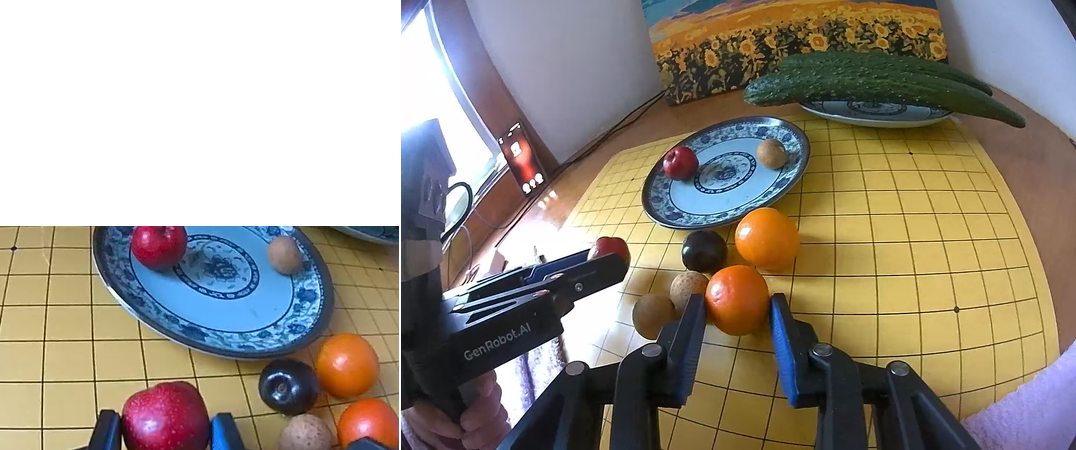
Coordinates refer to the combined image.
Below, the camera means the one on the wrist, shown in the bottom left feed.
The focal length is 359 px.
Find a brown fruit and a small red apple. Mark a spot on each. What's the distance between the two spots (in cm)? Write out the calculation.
Brown fruit: pixel (283, 253), depth ~ 20.8 cm
Small red apple: pixel (158, 241), depth ~ 18.1 cm
Difference in the image plane ~ 7.6 cm
Depth difference = 20.8 - 18.1 = 2.7 cm
Straight-line distance = sqrt(difference in the image plane**2 + depth difference**2) = sqrt(7.6**2 + 2.7**2) = 8.1 cm
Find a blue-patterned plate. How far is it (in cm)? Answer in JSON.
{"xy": [299, 305], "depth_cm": 20.4}
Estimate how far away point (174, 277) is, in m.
0.20
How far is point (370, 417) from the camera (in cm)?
13.5
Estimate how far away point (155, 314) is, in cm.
17.6
